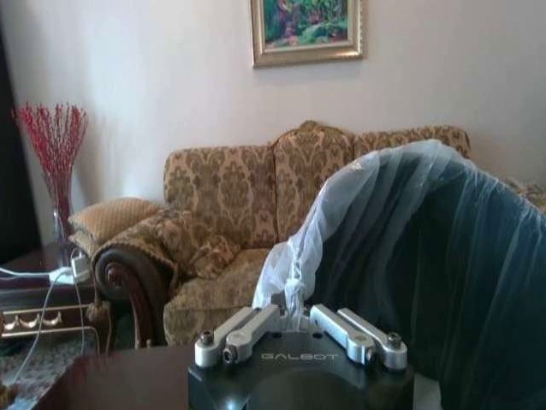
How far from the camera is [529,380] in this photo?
0.759 feet

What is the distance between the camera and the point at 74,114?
6.818ft

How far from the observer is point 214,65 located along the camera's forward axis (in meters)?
2.06

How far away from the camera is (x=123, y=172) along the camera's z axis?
2.17 m

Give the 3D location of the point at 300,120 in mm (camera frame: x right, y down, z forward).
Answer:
(209, -480, 2093)

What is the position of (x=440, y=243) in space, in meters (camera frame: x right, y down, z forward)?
(0.161, 0.028, 0.265)

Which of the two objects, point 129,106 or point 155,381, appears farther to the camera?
point 129,106

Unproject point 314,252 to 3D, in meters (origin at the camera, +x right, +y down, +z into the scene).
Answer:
(0.033, 0.028, 0.222)

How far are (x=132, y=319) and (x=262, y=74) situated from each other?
58.23 inches

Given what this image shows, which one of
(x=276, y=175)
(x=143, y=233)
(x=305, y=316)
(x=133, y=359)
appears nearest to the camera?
(x=305, y=316)

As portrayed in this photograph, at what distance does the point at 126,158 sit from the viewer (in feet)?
7.06

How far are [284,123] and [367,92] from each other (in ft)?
2.10

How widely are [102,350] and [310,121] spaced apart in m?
1.66

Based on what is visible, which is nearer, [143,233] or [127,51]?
[143,233]

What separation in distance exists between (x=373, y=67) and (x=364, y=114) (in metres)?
0.26

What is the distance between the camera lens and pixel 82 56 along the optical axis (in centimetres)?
206.7

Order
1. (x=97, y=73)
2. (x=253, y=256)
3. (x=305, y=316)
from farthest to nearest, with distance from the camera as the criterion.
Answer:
(x=97, y=73)
(x=253, y=256)
(x=305, y=316)

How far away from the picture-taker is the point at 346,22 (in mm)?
2000

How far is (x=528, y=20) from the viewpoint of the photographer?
6.511ft

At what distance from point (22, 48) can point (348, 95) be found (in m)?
2.41

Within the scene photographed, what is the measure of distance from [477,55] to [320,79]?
1.15 meters

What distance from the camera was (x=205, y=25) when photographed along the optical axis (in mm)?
2029
